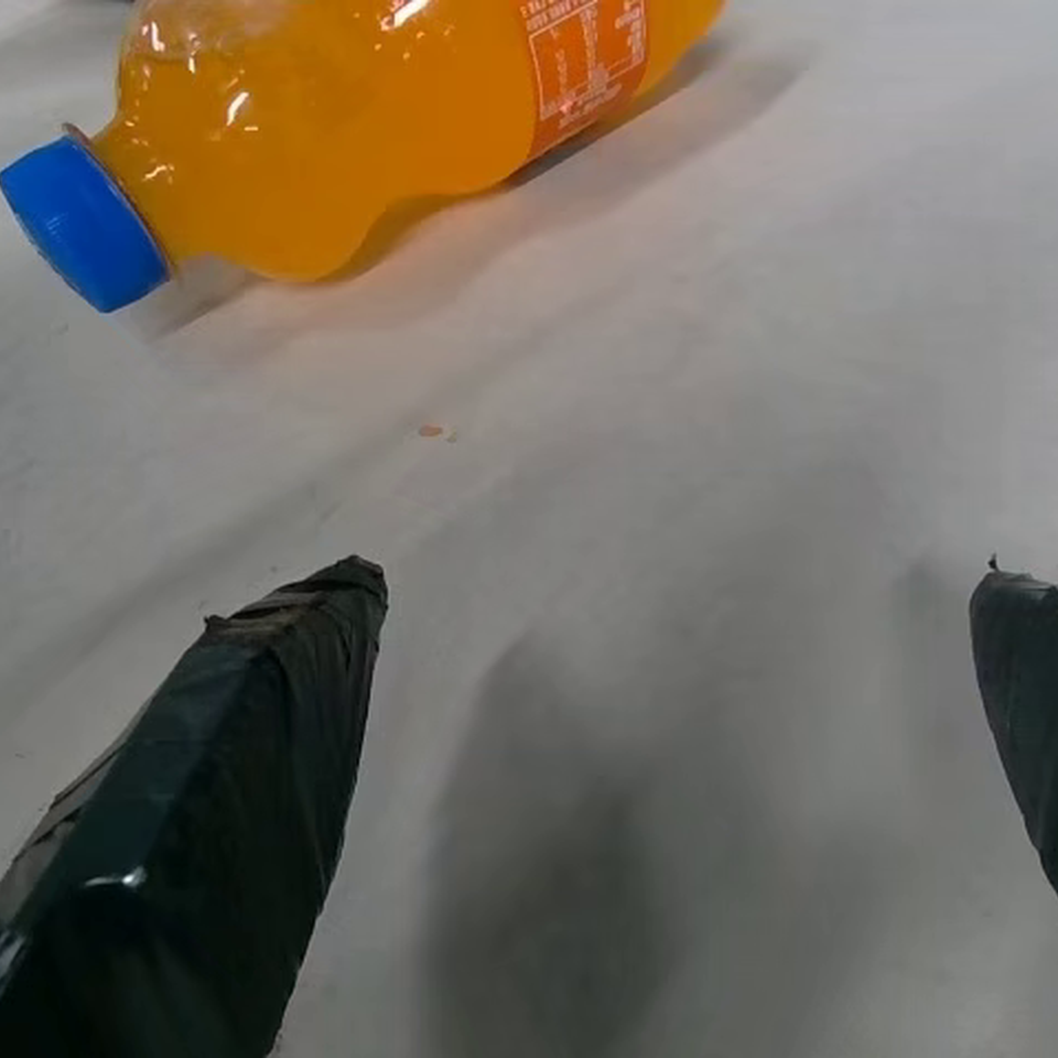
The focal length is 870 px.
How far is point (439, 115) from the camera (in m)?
0.166
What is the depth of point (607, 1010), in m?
0.091
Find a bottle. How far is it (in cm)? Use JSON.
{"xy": [375, 111], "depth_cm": 15.9}
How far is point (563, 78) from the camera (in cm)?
17.5
